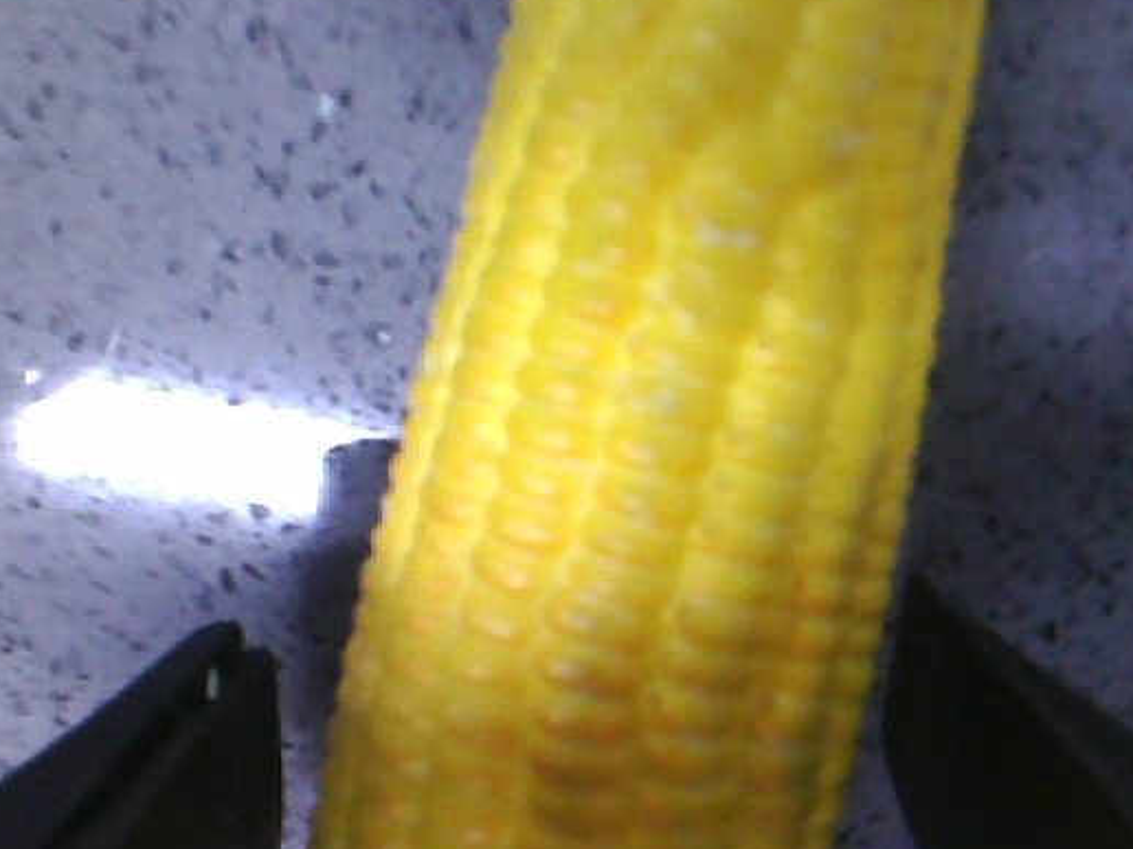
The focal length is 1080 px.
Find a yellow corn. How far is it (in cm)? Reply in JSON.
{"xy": [633, 564], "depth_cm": 8.9}
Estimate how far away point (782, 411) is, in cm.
8.9
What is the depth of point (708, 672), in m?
0.089
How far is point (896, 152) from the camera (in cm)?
9.1
